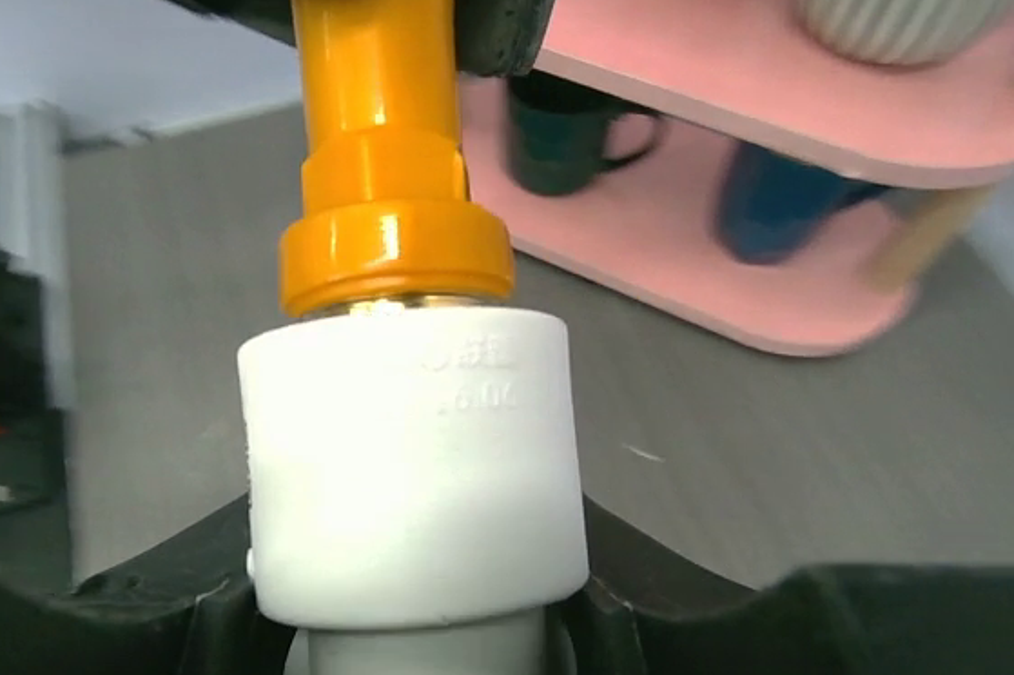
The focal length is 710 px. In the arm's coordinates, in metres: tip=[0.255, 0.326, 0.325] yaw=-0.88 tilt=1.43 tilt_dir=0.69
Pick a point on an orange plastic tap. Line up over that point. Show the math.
Orange plastic tap: at (390, 225)
Going straight down, the gripper lands at: (422, 460)
Gap right in the picture ≈ -0.004 m
Gap up in the picture ≈ -0.008 m, after correcting for the viewing angle (in raw pixels, the point is above the landing spot)
Picture right, in the arm's axes = (cos(yaw), sin(yaw)) = (cos(-0.88), sin(-0.88)) = (0.637, -0.771)
Picture up, in the arm's axes = (-sin(yaw), cos(yaw)) = (0.771, 0.637)
Move = gap right * picture right + gap up * picture up = -0.004 * (0.637, -0.771) + (-0.008) * (0.771, 0.637) = (-0.009, -0.002) m
Target = tip + move = (0.255, 0.326) + (-0.009, -0.002) = (0.246, 0.324) m
Length of the move = sqrt((-0.009)^2 + (-0.002)^2) = 0.009 m
Already lined up (within 0.02 m)? 0.009 < 0.02, so yes
